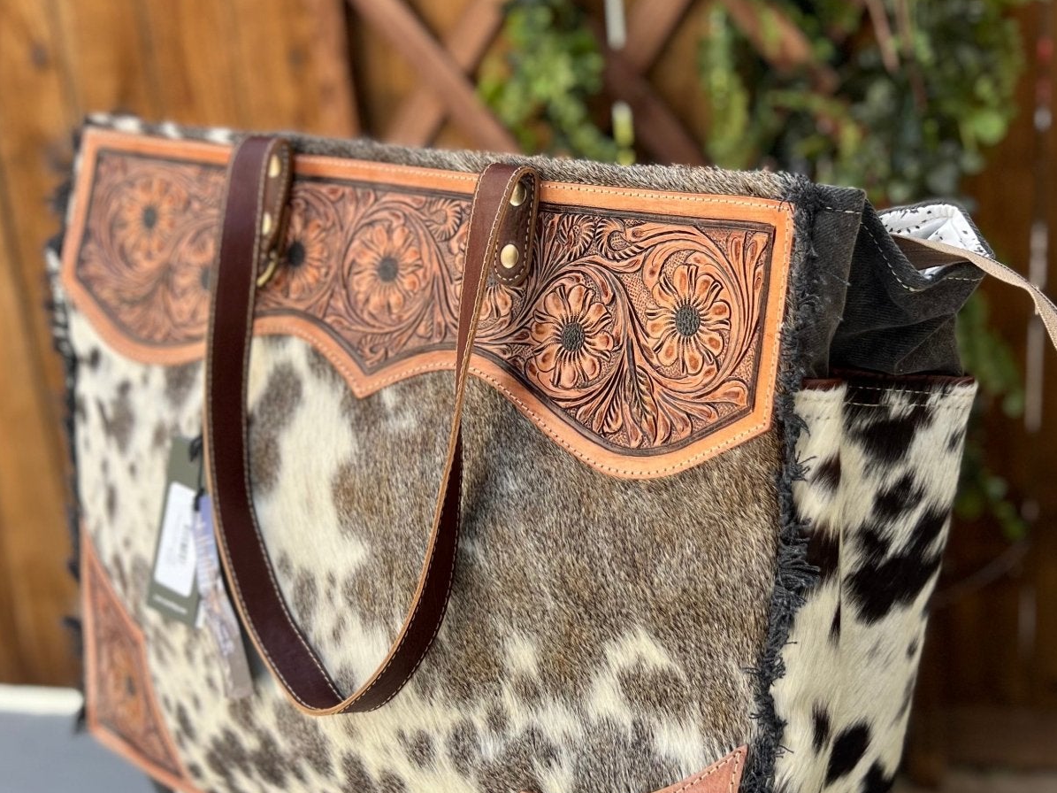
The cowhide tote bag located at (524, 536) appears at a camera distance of 68.9 cm.
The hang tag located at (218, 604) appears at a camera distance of 81.5 cm.
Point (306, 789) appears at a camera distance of 80.6 cm.
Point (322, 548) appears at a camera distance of 76.5 cm.
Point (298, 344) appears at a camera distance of 78.8 cm.
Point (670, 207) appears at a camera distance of 65.9 cm.
